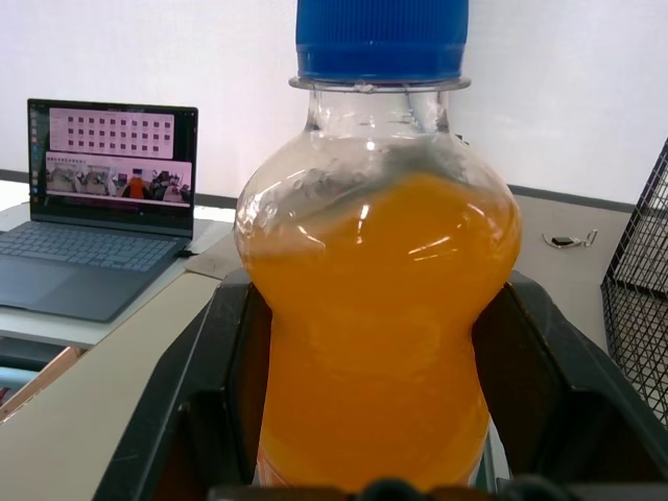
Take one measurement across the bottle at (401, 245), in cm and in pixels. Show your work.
Physical span ≈ 5.2 cm
Edge pixels: (237, 245), (519, 245)
Span in pixels = 519 - 237 = 282 px
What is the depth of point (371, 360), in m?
0.08
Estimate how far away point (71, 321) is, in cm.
47.3
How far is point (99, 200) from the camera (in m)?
0.73
